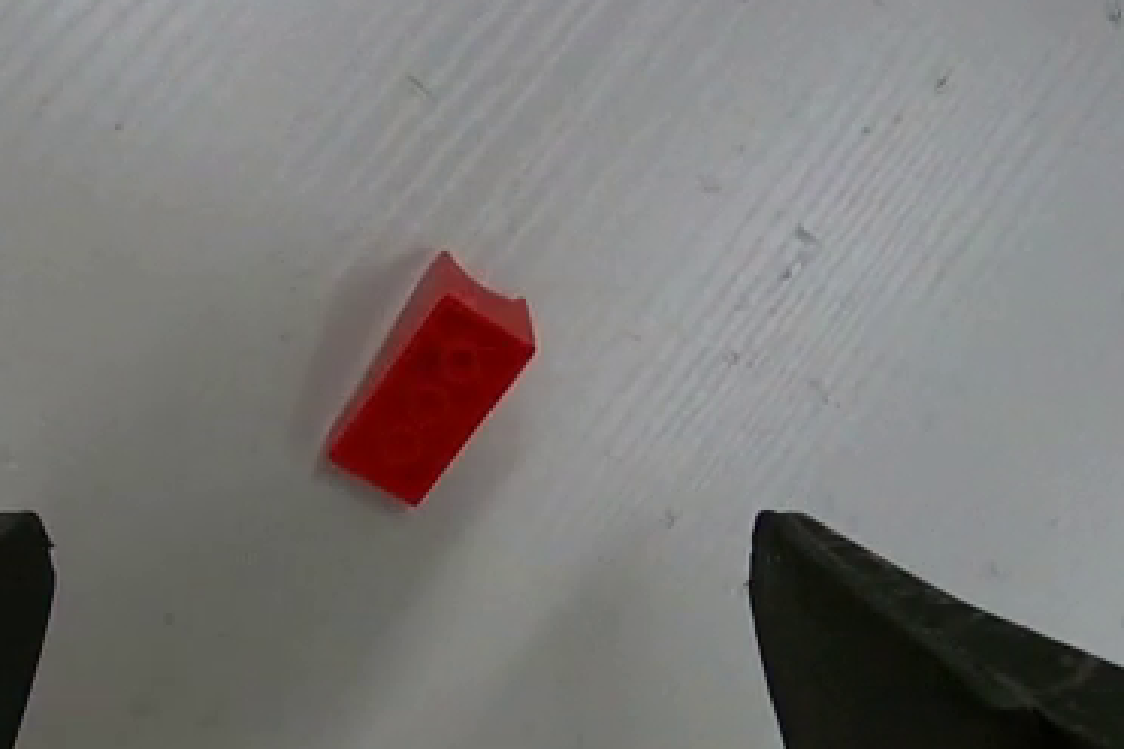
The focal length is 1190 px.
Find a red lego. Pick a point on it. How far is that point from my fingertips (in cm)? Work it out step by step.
Where the fingertips would meet: pixel (391, 541), depth ≈ 14.9 cm
Red lego: pixel (460, 342), depth ≈ 16.7 cm
Ahead = object depth - fingertip depth = 16.7 - 14.9 = 1.8 cm
Right of the fingertips ≈ 0.9 cm
Down from the fingertips ≈ -2.6 cm
Distance = √(ahead² + right² + down²) = √(1.8² + 0.9² + (-2.6)²) = 3.3 cm
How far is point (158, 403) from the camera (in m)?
0.175
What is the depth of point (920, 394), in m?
0.203
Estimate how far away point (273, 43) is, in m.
0.170
